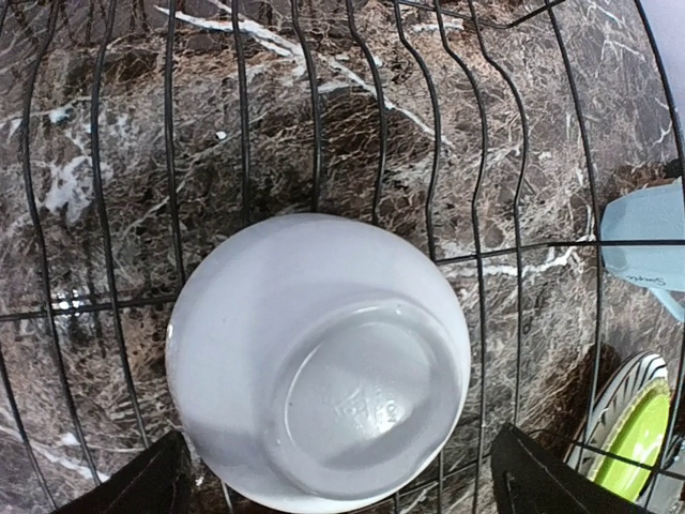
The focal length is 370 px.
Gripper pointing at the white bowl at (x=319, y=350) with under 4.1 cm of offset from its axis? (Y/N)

Y

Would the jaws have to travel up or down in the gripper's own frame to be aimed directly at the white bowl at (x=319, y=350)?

For pointing at the white bowl at (x=319, y=350), the required vertical shift in the tool frame is up.

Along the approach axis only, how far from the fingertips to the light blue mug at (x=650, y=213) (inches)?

That'd be 5.0 in.

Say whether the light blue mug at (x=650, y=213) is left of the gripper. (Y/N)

N

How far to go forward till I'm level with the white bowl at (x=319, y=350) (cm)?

Around 1.0 cm to go.

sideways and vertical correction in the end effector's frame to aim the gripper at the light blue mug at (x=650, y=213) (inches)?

It's 8.7 in right and 1.5 in up in the gripper's frame.

